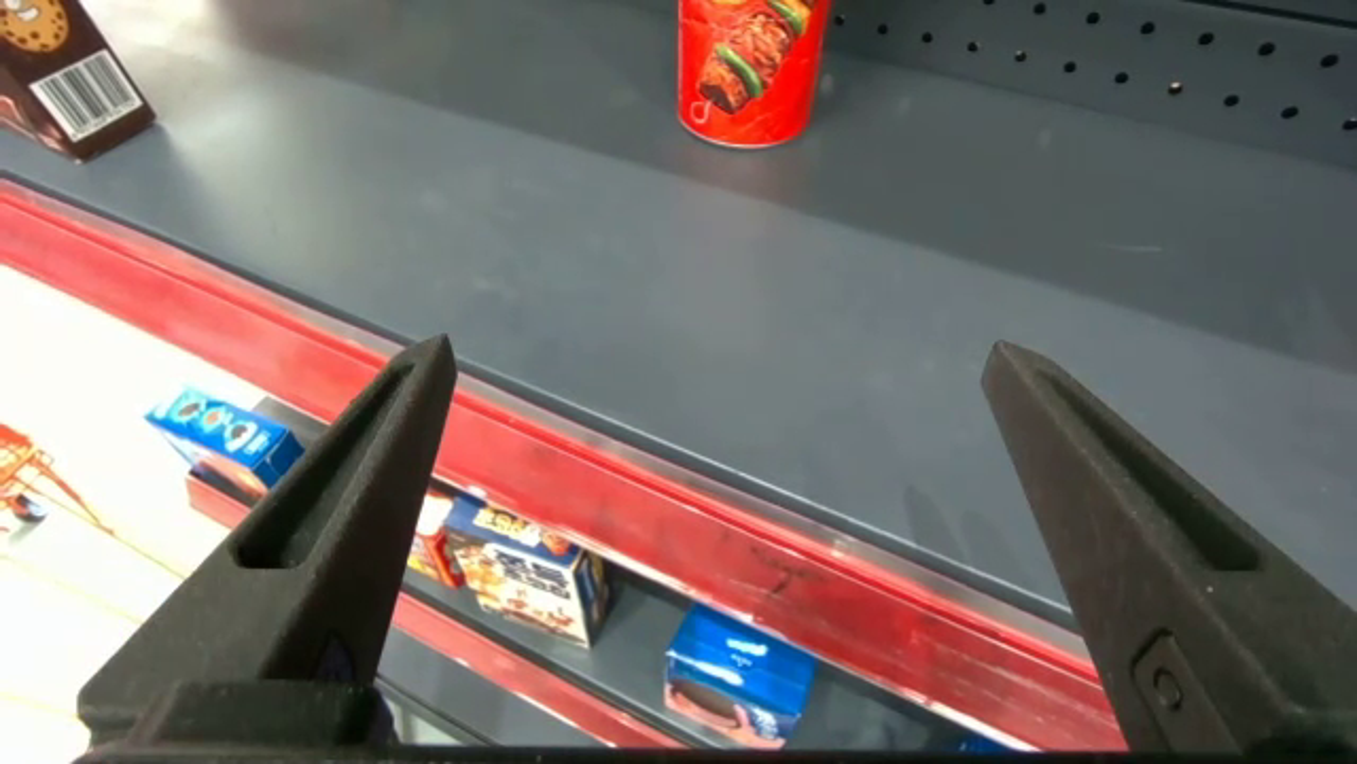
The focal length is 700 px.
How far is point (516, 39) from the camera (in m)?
0.371
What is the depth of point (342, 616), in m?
0.079
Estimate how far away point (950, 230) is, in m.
0.287
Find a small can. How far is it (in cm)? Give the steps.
Pixel: (751, 41)
Edge pixels: (679, 74), (817, 74)
Apparent span = 817 - 679 = 138 px
True span ~ 6.1 cm
Depth = focal length * true span / apparent span = 700 * 6.1 / 138 = 30.9 cm
